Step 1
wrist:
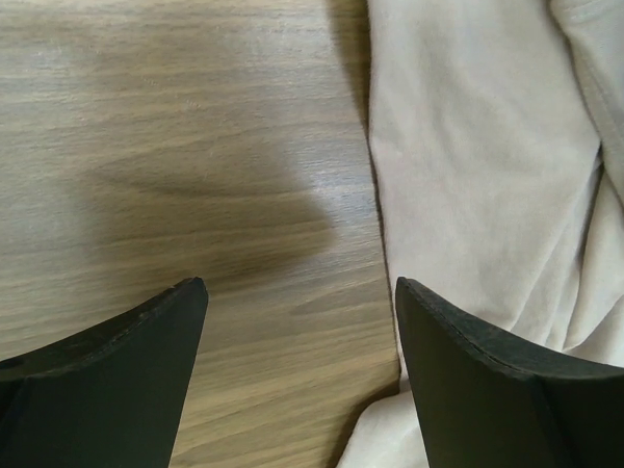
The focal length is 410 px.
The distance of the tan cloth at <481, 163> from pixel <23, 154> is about 17.5 cm.
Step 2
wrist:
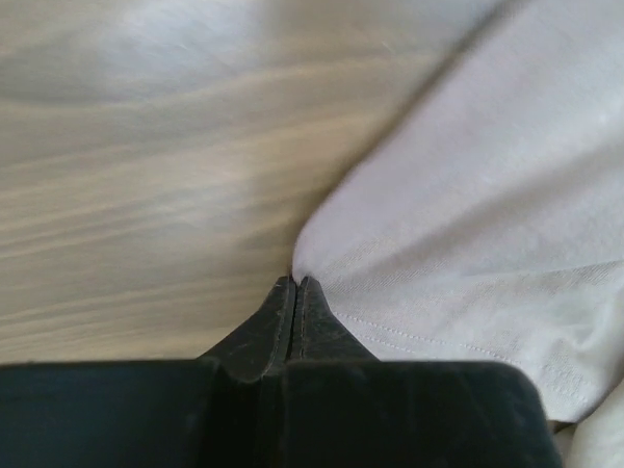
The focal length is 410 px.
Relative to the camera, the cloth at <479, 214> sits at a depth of 13.6 cm.
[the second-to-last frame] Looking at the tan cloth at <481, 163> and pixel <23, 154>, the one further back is the tan cloth at <481, 163>.
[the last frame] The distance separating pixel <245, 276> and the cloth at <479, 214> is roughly 8.6 cm.
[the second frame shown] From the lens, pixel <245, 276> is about 15.2 cm away.
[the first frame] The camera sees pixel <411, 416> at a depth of 22.6 cm.
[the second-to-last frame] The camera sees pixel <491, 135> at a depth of 18.0 cm.
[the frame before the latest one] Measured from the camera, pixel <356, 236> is 17.4 cm away.
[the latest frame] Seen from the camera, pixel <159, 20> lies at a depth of 11.5 cm.
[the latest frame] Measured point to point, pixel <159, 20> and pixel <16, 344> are 14.4 cm apart.
